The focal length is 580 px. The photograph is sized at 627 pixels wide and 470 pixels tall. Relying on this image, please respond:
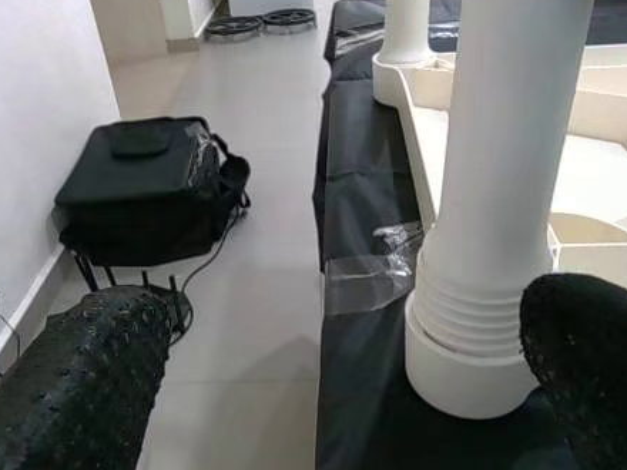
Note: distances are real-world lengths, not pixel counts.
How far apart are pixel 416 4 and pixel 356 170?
165 millimetres

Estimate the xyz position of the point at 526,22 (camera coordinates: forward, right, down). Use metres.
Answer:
(0.168, 0.061, -0.061)

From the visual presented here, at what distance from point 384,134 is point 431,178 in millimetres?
131

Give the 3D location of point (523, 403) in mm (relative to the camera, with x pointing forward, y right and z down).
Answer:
(235, 86, 70)

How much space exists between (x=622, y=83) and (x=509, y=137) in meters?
0.32

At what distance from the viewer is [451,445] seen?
223mm

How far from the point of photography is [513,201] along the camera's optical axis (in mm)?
195

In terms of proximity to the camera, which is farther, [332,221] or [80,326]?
[332,221]

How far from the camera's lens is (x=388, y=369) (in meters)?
0.26

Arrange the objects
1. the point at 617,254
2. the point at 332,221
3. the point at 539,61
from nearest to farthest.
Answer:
the point at 539,61 → the point at 617,254 → the point at 332,221

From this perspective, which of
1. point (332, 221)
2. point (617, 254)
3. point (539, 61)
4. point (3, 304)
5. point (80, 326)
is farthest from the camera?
point (3, 304)

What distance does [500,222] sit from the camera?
19.9 cm

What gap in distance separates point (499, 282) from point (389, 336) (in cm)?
8.1

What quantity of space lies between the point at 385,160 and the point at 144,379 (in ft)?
1.19

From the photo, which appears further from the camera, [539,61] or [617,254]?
[617,254]

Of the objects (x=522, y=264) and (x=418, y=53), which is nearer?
(x=522, y=264)

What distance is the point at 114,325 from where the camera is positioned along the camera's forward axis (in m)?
0.08

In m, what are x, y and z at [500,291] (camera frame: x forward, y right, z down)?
(0.206, 0.067, 0.020)

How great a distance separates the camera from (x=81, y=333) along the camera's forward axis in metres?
0.08

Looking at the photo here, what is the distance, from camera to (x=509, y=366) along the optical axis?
21.1cm

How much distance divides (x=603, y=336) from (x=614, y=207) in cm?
31.7

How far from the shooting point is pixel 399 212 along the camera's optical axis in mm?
370

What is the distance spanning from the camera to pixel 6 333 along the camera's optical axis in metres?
1.14
